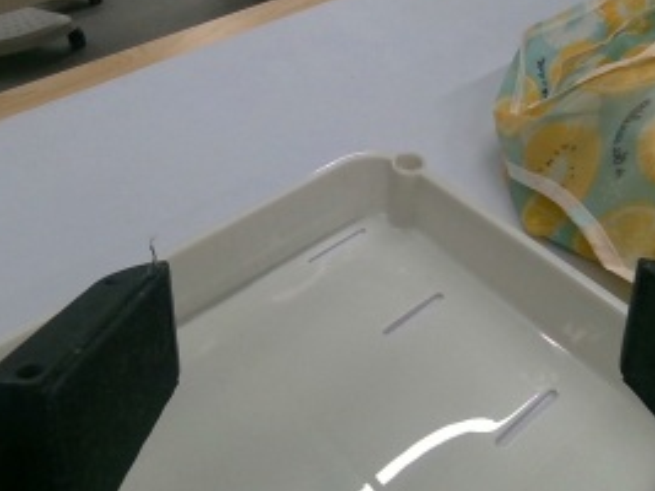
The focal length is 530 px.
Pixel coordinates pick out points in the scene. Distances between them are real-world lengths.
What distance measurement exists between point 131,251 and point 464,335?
0.17 meters

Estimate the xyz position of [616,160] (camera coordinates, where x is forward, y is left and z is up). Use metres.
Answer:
(0.212, -0.117, 0.034)

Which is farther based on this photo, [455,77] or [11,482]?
[455,77]

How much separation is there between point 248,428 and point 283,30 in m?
0.34

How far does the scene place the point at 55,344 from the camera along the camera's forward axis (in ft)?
0.23

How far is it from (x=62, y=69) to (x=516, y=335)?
1836 mm

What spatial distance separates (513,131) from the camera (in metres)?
0.27

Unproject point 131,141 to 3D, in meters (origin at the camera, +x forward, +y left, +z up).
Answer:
(0.345, 0.126, 0.067)

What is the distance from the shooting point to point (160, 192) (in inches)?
12.14

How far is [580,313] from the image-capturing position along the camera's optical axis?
206 mm

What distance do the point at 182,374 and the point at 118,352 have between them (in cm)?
15.6

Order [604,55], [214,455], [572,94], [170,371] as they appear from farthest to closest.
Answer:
[604,55], [572,94], [214,455], [170,371]

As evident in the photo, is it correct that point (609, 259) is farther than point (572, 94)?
No

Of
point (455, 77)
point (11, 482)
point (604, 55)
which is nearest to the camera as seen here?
point (11, 482)

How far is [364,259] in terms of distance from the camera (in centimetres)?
26.1

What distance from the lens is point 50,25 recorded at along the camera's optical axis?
1676mm

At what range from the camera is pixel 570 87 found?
9.65 inches

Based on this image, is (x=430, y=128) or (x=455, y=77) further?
(x=455, y=77)

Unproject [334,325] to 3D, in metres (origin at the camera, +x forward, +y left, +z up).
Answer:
(0.236, -0.003, -0.035)

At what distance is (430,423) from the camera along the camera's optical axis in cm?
20.2

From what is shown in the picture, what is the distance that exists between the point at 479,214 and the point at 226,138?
0.18 metres

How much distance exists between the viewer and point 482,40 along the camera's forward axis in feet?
1.34
